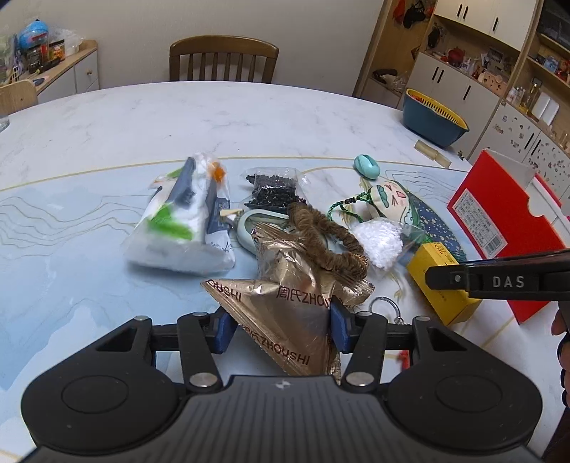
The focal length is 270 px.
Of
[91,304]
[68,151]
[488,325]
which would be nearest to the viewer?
[91,304]

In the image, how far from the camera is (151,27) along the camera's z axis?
2.407ft

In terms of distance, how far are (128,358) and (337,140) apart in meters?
0.402

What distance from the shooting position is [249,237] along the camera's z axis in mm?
209

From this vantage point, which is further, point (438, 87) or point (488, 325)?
point (438, 87)

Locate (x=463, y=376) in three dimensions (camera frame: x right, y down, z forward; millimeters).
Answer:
(48, 37, 51)

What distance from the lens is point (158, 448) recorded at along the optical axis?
0.035 meters

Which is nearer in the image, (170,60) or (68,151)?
(68,151)

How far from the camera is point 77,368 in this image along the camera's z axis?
0.051 metres

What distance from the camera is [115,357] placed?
61 mm

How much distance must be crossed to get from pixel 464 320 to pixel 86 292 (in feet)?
1.013

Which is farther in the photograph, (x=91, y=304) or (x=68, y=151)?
(x=68, y=151)

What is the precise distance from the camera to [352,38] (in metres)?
1.040

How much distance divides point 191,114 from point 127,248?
0.923 ft

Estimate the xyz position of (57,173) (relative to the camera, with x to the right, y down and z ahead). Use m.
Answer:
(-0.272, -0.077, 0.230)

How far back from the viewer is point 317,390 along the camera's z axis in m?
0.056

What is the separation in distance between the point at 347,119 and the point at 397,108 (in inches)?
98.04

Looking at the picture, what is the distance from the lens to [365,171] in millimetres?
326

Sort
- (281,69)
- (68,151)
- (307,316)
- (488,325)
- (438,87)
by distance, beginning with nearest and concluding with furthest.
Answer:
(307,316) → (488,325) → (68,151) → (281,69) → (438,87)

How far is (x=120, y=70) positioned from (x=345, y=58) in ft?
3.553

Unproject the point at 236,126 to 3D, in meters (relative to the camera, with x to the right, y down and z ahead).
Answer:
(-0.067, -0.159, 0.358)

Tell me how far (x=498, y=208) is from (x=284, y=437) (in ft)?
1.165

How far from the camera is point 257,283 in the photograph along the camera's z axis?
12.9cm
